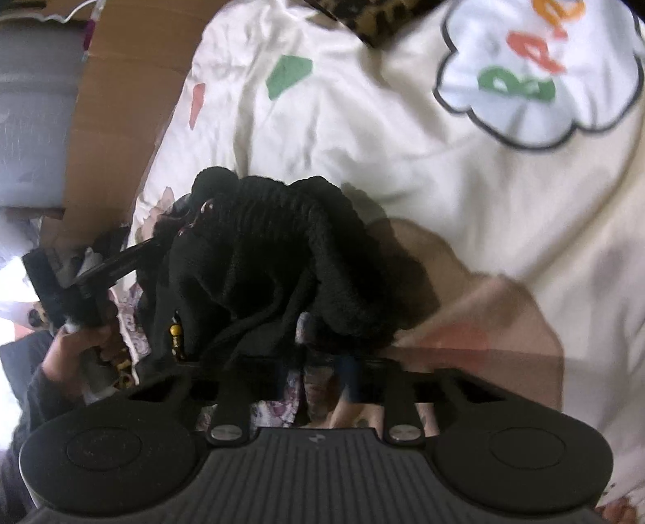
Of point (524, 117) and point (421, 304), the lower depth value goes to point (524, 117).
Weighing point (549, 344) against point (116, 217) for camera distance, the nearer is point (549, 344).
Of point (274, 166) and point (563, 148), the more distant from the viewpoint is point (274, 166).
